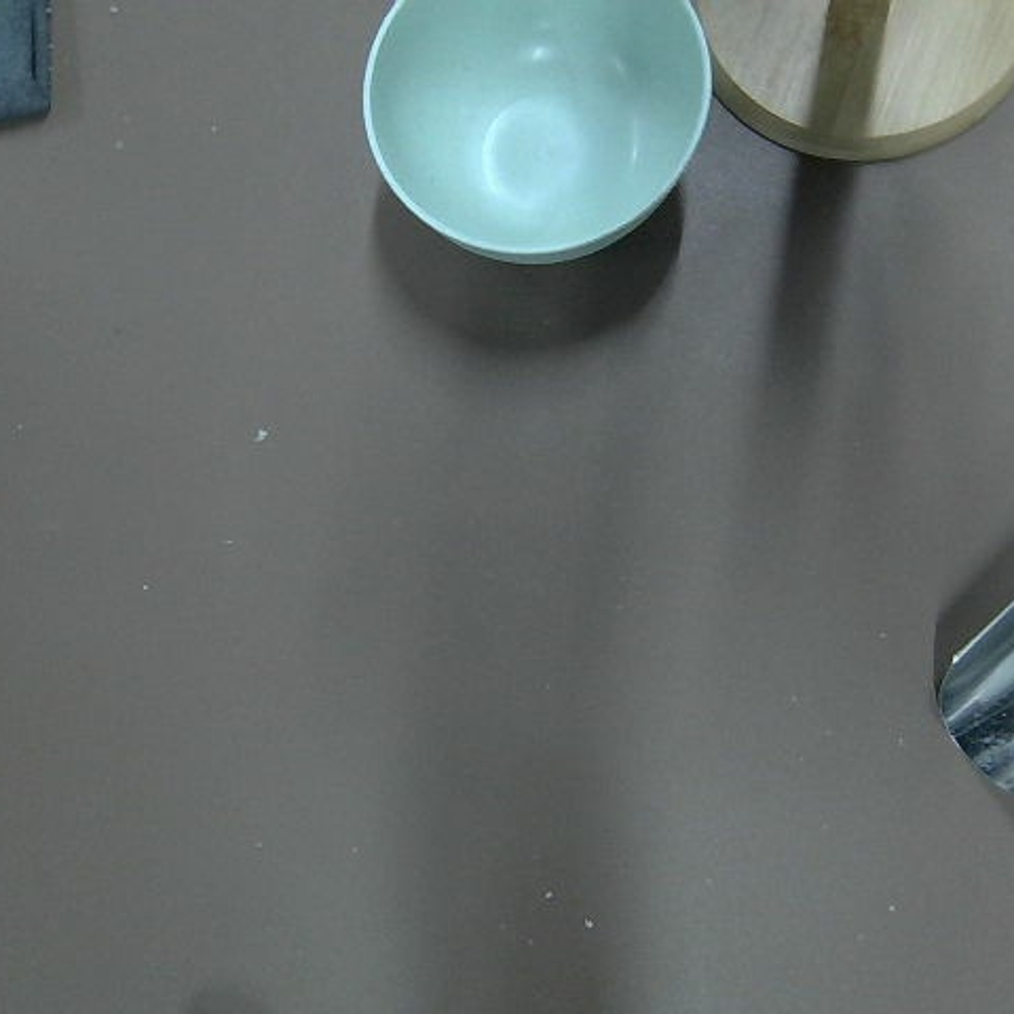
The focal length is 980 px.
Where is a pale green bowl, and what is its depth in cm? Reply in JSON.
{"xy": [531, 125], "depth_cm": 42.4}
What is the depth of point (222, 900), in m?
0.410
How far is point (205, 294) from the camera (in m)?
0.442
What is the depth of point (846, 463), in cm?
40.0
